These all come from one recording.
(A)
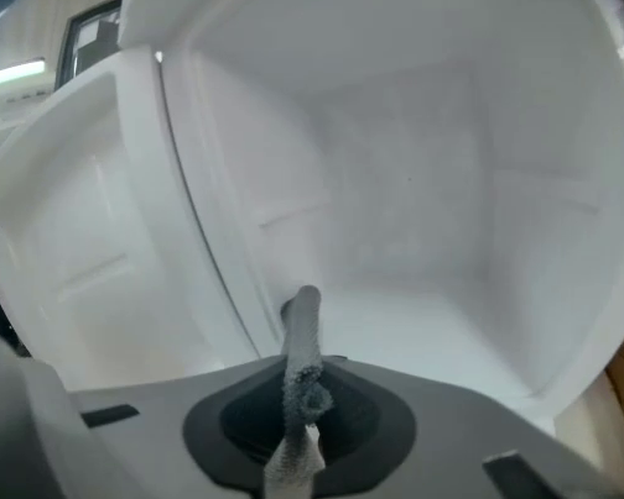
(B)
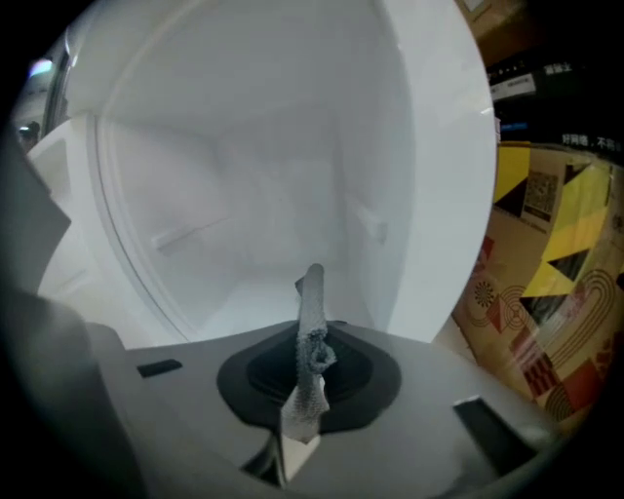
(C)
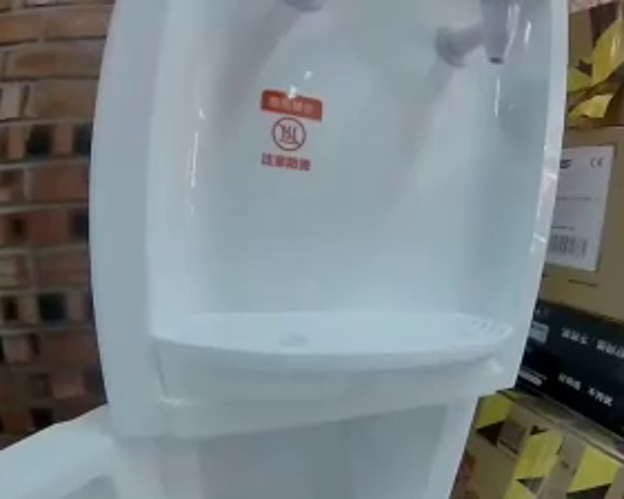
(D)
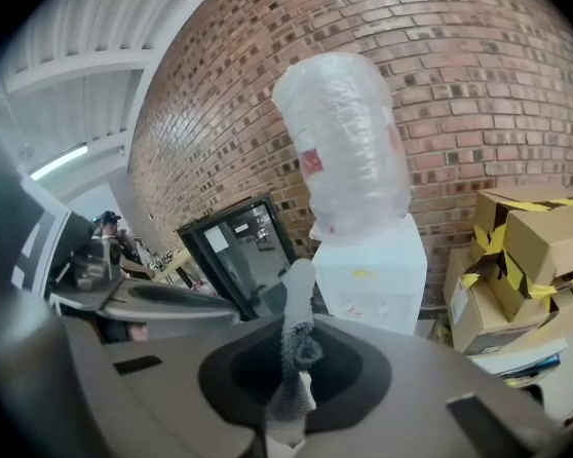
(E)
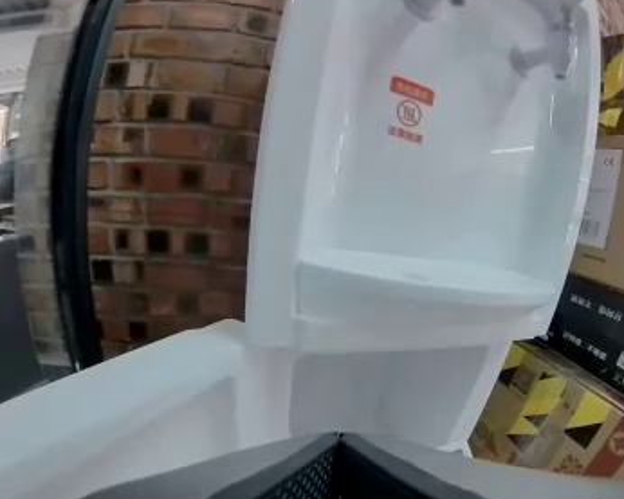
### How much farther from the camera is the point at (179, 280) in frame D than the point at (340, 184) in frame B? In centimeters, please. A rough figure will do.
208 centimeters

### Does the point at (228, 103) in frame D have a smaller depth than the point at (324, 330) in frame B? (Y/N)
N

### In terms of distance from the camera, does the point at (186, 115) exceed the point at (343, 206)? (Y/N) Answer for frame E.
Y

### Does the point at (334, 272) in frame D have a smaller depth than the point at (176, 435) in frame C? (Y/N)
N

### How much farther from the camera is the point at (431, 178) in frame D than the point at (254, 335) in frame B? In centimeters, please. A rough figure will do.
35 centimeters

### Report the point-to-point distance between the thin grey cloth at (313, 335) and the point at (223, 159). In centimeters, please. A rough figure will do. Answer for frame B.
about 22 centimeters

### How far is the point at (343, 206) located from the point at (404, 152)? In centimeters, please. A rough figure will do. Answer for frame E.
about 6 centimeters

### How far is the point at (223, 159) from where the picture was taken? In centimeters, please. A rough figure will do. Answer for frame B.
about 16 centimeters

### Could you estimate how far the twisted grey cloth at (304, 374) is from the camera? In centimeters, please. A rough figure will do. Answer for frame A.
about 8 centimeters

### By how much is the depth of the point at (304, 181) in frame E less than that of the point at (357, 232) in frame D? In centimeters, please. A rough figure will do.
23 centimeters

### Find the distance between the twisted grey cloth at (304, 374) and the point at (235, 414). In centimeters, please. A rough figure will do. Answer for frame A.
about 4 centimeters

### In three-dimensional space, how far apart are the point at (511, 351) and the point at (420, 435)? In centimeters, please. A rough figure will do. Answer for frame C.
about 12 centimeters

